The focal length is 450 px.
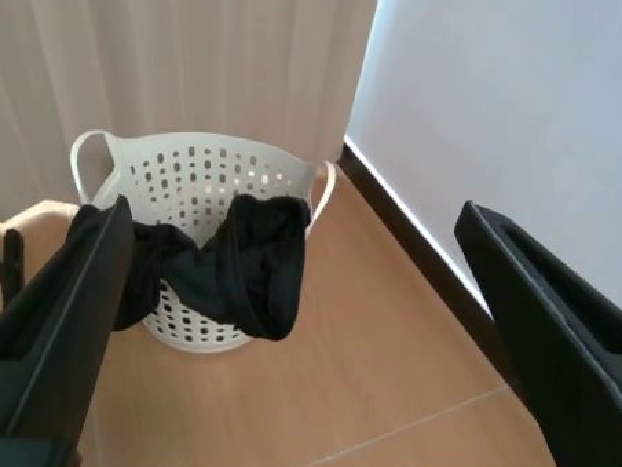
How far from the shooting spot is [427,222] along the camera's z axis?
1.145 meters

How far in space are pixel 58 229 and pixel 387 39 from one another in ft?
3.198

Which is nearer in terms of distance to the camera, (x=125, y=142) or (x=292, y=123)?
(x=125, y=142)

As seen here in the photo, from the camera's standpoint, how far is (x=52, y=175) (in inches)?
42.40

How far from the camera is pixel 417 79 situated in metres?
1.075

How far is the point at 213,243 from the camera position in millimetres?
701

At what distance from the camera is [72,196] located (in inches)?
43.92

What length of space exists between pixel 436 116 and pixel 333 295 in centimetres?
47.2

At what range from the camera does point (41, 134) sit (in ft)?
3.275

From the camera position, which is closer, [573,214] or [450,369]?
[573,214]

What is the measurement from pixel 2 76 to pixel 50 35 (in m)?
0.163

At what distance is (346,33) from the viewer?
113.7 cm

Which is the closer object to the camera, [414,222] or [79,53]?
[79,53]

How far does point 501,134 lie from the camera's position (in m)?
0.899

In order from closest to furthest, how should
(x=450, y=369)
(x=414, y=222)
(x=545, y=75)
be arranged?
(x=545, y=75), (x=450, y=369), (x=414, y=222)

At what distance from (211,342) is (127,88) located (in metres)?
0.601

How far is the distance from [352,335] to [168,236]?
19.44 inches

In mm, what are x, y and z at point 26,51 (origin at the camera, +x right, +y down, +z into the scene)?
(-584, -375, 864)

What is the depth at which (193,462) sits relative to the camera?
30.61 inches

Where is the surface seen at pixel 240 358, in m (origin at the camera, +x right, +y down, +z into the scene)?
(-0.151, 0.267, 0.941)

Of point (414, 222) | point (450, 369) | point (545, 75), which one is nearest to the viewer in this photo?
point (545, 75)

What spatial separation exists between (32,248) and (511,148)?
1.113 m

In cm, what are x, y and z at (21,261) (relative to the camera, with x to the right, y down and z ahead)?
(-70.1, 6.7, 101.3)
